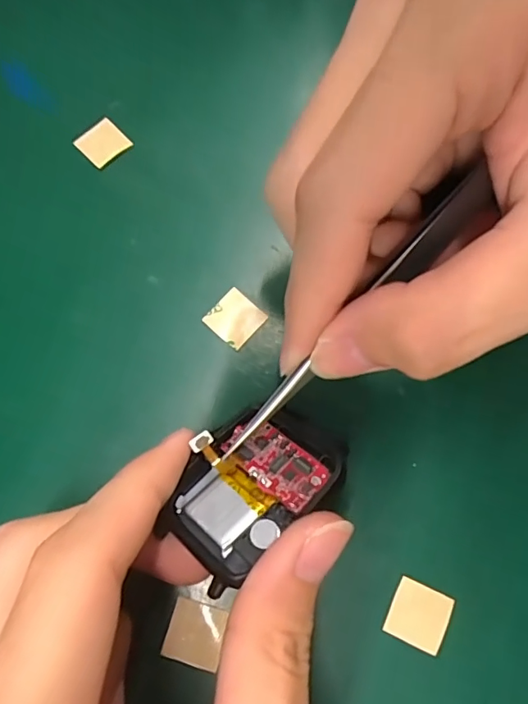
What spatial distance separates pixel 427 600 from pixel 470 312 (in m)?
0.08

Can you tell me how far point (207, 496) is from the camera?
130mm

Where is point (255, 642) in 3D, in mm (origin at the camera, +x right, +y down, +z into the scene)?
(-2, 59, 100)

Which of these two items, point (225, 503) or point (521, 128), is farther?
point (225, 503)

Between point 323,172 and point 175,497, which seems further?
point 175,497

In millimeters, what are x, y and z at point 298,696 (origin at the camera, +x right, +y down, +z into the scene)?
(7, 69, 99)

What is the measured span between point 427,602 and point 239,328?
95 millimetres

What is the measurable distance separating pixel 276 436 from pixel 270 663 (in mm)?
55

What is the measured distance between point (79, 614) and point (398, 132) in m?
0.11

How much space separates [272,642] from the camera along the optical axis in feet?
0.33

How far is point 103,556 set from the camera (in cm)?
9.8

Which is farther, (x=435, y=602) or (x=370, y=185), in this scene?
(x=435, y=602)

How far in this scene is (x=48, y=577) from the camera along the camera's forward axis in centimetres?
9.3

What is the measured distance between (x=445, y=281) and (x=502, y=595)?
0.09m

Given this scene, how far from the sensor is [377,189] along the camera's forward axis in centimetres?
9.9

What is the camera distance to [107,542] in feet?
0.33

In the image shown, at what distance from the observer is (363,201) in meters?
0.10

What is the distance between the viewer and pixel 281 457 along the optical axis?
0.435 feet

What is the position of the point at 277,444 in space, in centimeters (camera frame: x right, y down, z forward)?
(0.4, 2.6, 13.6)

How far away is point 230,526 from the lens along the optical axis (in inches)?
4.83

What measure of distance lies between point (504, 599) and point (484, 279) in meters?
0.09
